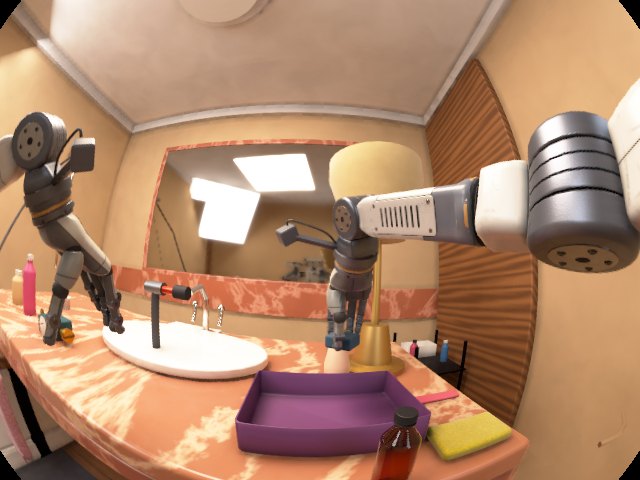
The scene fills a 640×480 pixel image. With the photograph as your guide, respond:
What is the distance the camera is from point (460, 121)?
121.1cm

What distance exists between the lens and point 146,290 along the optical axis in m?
0.480

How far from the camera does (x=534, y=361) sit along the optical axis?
592mm

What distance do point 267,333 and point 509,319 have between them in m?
1.494

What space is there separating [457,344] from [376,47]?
2.014 meters

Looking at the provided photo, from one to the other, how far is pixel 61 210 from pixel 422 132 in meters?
2.282

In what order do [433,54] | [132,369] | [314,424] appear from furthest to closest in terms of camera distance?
[433,54] > [132,369] > [314,424]

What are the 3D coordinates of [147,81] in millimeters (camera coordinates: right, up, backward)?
(-1468, 1349, -1239)

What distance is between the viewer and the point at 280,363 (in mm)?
605

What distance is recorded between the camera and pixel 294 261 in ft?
5.245

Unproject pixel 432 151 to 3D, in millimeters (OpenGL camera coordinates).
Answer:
(941, 740, -1677)

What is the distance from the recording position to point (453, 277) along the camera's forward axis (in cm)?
135.9

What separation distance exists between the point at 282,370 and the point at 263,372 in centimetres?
16.1

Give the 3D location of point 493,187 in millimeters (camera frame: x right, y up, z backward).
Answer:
(119, 36, -125)

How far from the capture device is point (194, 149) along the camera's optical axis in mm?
1748

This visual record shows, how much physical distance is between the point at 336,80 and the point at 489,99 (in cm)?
111.9

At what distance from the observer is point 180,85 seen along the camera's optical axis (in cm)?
139.5

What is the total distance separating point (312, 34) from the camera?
106.3 centimetres

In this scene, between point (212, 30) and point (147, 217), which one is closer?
point (212, 30)

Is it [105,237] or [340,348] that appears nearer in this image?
[340,348]

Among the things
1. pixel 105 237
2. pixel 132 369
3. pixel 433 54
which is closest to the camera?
pixel 132 369

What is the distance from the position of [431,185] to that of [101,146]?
10.233ft

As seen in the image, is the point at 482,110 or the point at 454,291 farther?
the point at 454,291
